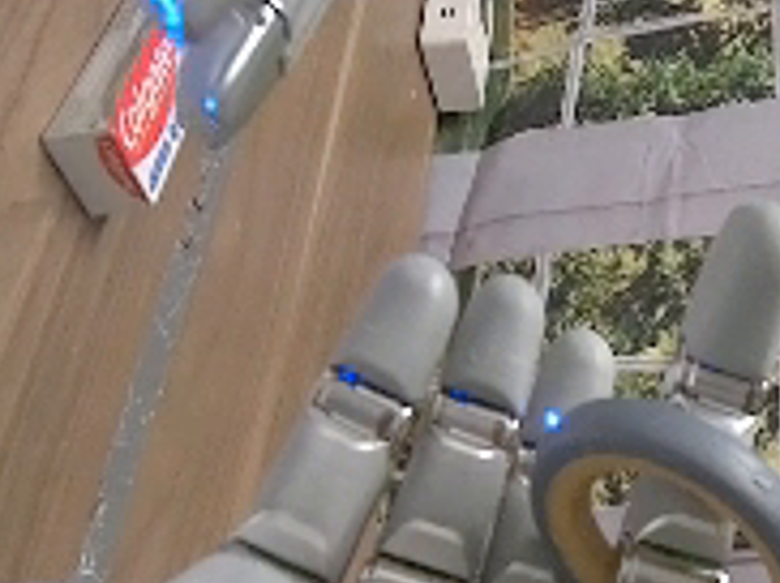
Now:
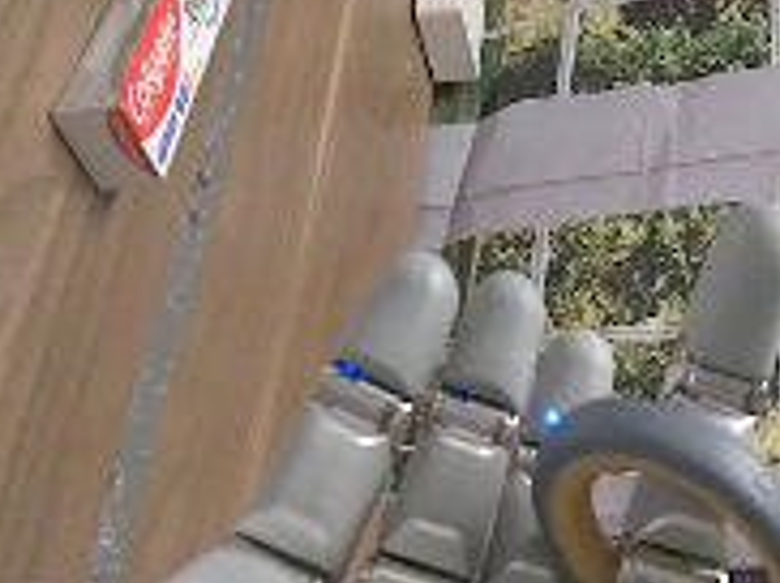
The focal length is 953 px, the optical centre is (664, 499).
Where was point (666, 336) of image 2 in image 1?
[665, 363]
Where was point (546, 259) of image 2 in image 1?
[547, 288]
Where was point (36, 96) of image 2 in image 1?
[25, 121]
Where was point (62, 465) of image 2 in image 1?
[42, 492]
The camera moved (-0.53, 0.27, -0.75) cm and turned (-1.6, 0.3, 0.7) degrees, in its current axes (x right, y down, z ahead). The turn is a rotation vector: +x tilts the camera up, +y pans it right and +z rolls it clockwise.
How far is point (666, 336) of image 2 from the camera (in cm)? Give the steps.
Same point in image 1: (665, 363)
Lens distortion: small, but non-square pixels can throw off triangulation
Estimated depth: about 72.0 cm
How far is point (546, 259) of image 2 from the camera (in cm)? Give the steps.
Same point in image 1: (547, 288)
Lens distortion: small, but non-square pixels can throw off triangulation
Estimated depth: about 77.7 cm
